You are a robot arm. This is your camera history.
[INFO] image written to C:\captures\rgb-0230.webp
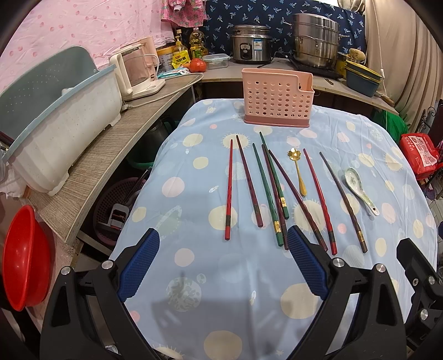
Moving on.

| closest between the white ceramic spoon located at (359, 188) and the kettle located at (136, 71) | the white ceramic spoon |
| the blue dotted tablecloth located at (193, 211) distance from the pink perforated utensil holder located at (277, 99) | 12.9 inches |
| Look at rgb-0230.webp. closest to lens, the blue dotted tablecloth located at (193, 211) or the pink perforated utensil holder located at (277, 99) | the blue dotted tablecloth |
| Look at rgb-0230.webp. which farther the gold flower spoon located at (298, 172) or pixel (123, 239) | the gold flower spoon located at (298, 172) |
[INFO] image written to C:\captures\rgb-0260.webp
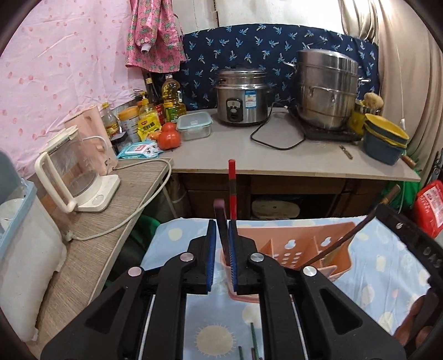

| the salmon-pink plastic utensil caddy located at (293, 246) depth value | 8.7 inches |
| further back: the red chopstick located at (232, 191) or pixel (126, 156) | pixel (126, 156) |
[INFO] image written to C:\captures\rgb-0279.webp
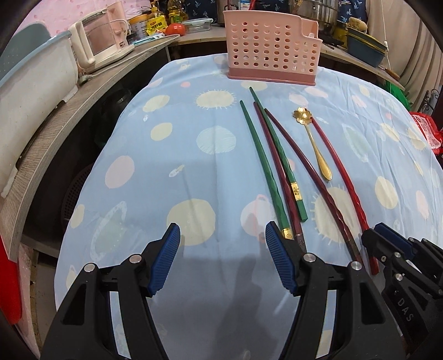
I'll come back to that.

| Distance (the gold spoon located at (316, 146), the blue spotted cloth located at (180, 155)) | 6.5 inches |
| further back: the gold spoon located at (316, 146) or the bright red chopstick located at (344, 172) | the gold spoon |
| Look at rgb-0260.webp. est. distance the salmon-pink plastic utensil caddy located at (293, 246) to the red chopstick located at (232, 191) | 5.2 inches |
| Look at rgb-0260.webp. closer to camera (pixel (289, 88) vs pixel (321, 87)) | pixel (321, 87) |
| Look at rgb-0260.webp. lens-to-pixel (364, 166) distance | 17.8 inches |
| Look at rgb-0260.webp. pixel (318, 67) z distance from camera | 17.2 inches |
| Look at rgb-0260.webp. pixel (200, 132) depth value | 26.0 inches |
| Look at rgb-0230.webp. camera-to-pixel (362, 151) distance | 13.0 inches |
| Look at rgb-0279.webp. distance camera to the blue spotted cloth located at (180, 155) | 7.6 inches |
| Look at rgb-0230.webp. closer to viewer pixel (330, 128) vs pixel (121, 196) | pixel (330, 128) |
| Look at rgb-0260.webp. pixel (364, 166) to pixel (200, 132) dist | 25.5 inches |
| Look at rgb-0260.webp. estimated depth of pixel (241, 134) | 27.0 inches |
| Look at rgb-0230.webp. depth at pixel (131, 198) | 23.5 inches |
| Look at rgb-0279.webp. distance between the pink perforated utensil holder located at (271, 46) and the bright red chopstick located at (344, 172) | 9.7 inches |
